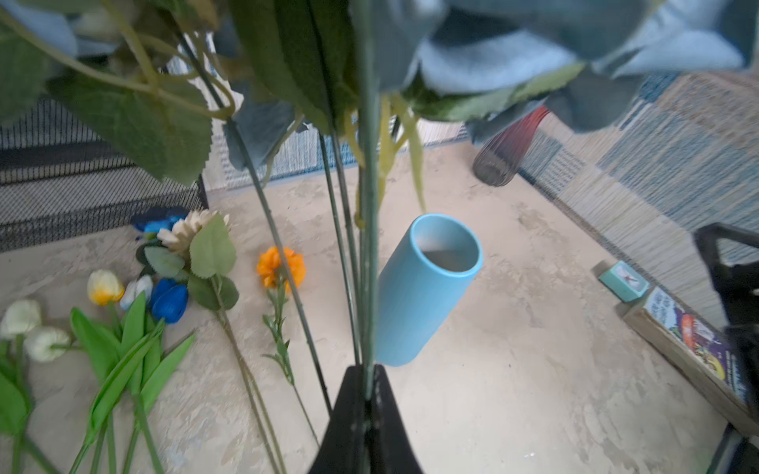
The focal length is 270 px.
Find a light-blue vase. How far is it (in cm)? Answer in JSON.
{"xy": [433, 265], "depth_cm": 22.9}
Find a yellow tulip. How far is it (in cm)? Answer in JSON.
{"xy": [104, 285], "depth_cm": 33.9}
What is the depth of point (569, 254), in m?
0.581
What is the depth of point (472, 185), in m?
0.680
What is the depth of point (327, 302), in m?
0.424
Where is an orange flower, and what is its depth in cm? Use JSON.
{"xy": [270, 262], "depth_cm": 40.5}
